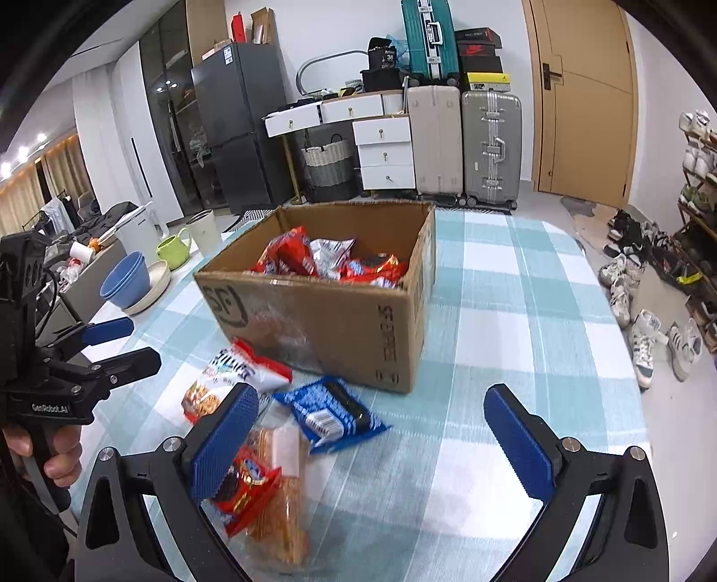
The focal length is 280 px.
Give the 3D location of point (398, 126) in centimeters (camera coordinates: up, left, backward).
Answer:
(133.0, -19.0, -167.5)

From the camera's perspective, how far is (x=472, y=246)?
436 millimetres

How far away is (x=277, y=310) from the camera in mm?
227

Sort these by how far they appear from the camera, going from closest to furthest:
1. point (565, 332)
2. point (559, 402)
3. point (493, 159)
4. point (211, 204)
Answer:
point (559, 402)
point (565, 332)
point (493, 159)
point (211, 204)

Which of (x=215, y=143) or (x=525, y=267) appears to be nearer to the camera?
(x=525, y=267)

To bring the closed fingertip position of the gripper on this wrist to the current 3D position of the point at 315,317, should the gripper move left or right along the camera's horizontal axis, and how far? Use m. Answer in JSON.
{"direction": "left", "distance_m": 0.046}

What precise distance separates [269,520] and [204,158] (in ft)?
11.183

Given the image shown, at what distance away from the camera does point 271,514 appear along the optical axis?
0.146 m

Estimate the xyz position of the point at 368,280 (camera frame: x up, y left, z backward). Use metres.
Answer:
(0.029, 0.004, -0.270)

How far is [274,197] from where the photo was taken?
246.2cm

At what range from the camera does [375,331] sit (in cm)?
20.1

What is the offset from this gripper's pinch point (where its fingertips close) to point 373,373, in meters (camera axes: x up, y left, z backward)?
(-0.019, 0.000, -0.109)

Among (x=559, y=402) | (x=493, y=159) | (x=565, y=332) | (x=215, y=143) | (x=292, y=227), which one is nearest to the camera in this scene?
(x=559, y=402)

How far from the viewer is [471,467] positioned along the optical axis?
0.190 metres

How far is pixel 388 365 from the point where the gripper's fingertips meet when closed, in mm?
96

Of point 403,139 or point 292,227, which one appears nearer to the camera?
point 292,227

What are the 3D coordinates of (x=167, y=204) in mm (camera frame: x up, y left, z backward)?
(1405, 2728, -2722)

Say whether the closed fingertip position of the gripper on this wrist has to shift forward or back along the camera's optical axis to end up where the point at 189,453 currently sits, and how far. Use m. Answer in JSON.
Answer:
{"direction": "back", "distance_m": 0.070}

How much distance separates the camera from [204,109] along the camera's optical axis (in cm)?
183.8

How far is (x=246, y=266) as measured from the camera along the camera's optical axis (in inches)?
12.39

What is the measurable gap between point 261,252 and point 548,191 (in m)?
3.022

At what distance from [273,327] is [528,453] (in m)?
0.230

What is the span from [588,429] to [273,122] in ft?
8.753

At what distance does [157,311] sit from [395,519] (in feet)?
1.740

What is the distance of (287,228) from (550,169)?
3.010 m

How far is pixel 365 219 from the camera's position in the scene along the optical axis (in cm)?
33.3

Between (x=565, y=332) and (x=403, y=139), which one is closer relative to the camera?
(x=565, y=332)
